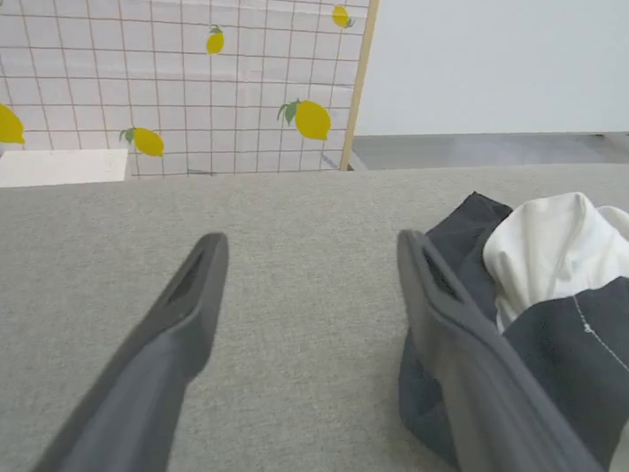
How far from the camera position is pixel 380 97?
113.2cm

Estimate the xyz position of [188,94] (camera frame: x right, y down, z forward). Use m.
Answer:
(-0.238, -0.269, 0.794)

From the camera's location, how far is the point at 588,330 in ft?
0.675

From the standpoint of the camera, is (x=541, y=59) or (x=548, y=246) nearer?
(x=548, y=246)

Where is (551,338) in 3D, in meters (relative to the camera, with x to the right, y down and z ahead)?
(0.112, 0.048, 0.211)

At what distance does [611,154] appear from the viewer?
151.0 centimetres

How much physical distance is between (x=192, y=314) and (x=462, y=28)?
1.201 metres

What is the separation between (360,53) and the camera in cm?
84.1

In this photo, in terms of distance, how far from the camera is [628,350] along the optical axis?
193mm

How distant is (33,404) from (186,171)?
0.745 m

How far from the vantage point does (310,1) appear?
0.755 meters

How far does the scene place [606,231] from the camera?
0.822 ft

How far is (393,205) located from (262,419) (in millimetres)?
224

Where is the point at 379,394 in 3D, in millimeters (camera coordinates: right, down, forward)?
(32, 78, 220)

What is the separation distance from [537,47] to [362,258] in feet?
3.877

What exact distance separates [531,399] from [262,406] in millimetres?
160

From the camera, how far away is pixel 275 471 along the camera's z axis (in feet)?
0.604

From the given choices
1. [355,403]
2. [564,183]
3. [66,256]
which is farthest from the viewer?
[564,183]

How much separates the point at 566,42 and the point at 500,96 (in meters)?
0.226

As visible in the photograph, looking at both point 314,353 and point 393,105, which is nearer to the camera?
point 314,353

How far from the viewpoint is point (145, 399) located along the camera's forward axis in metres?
0.068

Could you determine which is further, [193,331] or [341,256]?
[341,256]

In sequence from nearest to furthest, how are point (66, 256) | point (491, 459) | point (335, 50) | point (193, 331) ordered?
point (491, 459) → point (193, 331) → point (66, 256) → point (335, 50)
